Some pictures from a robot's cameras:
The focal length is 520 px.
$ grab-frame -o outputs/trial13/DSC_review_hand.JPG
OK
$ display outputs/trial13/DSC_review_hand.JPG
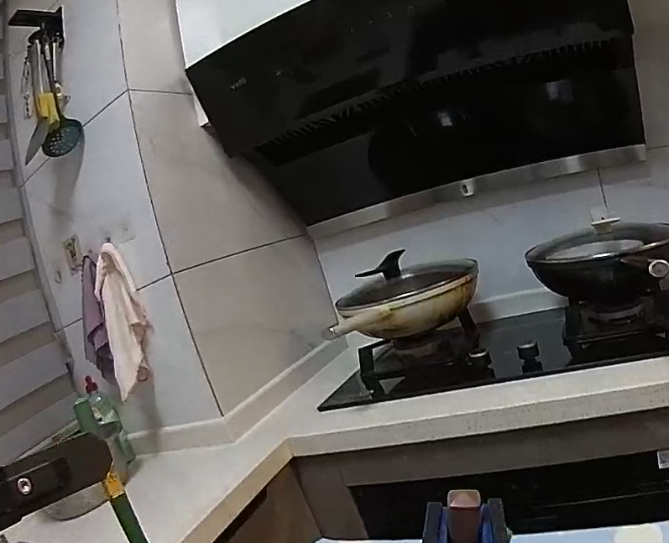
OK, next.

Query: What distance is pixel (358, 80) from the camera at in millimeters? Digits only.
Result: 1018
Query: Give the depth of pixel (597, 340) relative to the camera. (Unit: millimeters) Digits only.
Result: 869
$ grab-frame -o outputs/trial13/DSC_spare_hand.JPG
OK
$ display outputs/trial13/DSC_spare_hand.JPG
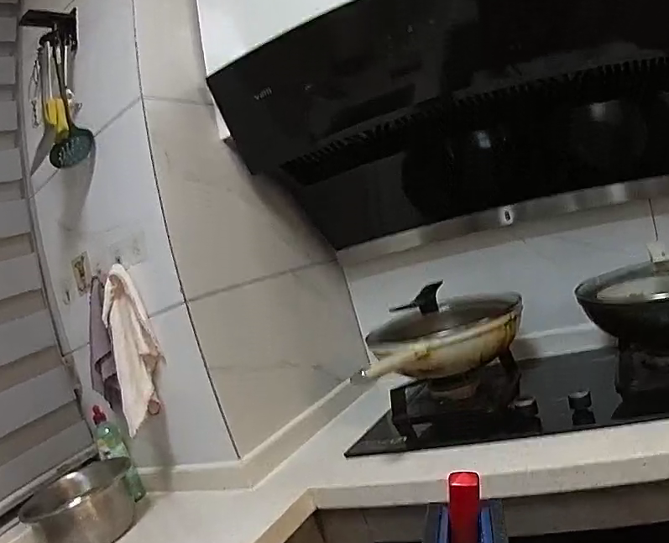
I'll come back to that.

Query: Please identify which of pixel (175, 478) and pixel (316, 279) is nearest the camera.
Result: pixel (175, 478)
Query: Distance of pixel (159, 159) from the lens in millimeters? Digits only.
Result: 926
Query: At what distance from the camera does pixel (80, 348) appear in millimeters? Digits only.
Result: 1105
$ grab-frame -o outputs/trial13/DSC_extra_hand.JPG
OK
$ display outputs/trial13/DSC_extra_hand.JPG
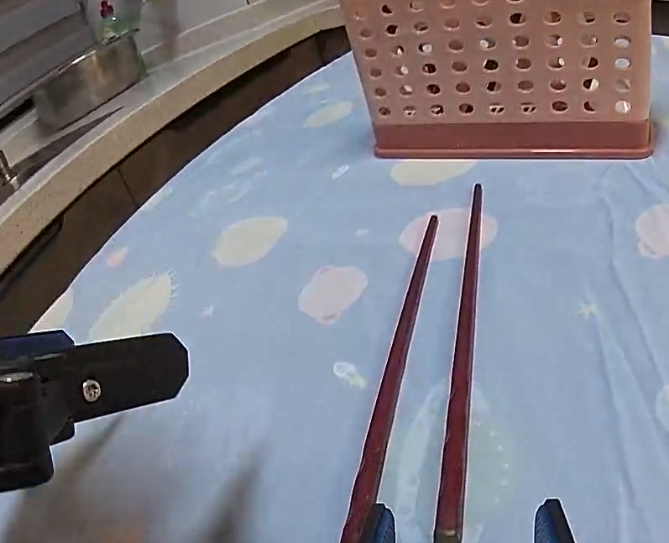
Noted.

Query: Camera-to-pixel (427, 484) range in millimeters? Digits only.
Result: 150
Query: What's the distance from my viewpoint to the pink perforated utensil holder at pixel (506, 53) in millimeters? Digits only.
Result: 271
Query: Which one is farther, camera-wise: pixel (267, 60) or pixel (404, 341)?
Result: pixel (267, 60)
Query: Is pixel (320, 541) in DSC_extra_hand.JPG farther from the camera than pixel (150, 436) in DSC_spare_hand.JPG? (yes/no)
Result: no
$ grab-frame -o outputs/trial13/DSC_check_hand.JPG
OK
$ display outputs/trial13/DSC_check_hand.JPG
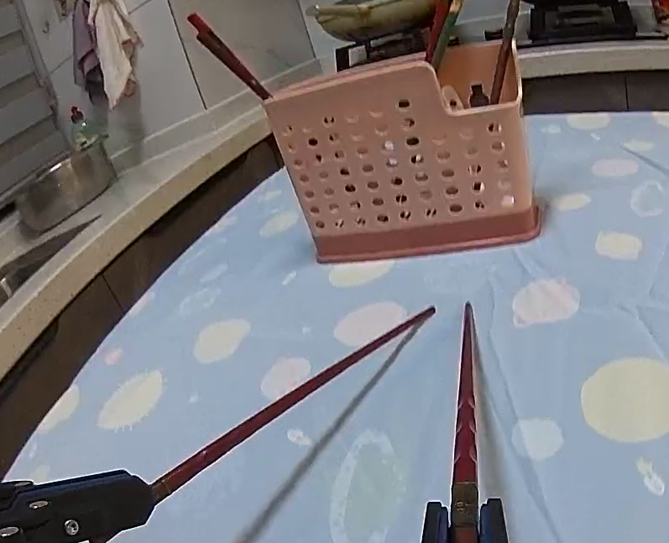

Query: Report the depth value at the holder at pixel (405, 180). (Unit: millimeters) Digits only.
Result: 375
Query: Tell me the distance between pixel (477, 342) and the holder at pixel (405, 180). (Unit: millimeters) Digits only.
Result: 144
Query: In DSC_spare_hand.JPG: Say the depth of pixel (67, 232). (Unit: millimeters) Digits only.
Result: 1069
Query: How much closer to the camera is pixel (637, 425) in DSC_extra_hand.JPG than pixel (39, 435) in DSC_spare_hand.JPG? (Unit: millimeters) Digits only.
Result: 879
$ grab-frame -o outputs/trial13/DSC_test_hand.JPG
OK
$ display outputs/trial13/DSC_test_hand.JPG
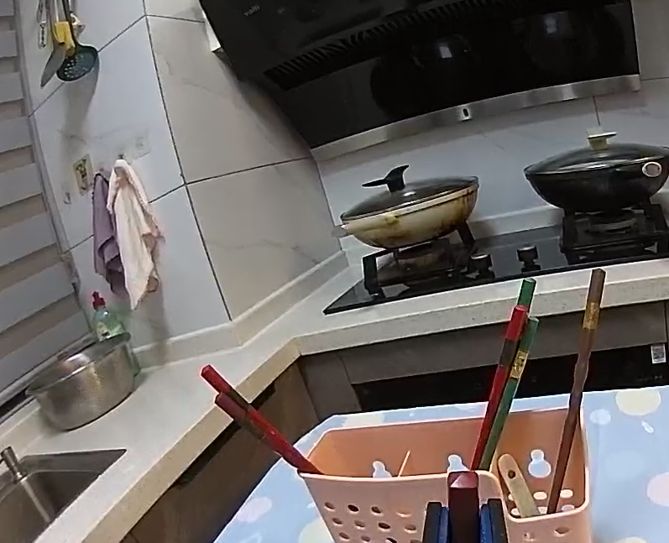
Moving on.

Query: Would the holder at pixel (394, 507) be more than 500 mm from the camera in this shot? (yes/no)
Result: no
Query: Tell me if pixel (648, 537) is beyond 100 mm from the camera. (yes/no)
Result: yes
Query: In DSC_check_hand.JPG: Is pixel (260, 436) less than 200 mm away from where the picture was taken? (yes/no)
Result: no
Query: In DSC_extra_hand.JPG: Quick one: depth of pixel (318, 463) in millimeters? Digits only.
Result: 171
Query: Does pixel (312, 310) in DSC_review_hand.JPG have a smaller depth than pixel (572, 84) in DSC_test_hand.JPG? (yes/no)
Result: no
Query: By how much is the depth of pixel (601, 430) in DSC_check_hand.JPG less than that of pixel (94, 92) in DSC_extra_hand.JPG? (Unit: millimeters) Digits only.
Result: 726
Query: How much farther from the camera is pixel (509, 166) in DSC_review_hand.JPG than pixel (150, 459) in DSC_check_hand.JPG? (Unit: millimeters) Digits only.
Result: 878
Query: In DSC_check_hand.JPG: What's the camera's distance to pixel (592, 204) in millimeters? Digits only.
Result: 386
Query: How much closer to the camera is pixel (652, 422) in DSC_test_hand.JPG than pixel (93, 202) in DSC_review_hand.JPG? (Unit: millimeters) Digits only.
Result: 621
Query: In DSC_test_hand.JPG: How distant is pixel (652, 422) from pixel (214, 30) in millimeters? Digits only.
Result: 1191
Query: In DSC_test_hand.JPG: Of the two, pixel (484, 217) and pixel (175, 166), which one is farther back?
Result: pixel (484, 217)
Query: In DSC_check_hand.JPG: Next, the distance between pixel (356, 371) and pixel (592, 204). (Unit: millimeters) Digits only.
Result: 241
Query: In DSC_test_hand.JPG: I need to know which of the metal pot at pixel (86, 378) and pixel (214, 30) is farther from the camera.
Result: pixel (214, 30)
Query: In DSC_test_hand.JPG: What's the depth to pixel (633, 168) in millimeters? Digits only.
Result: 844
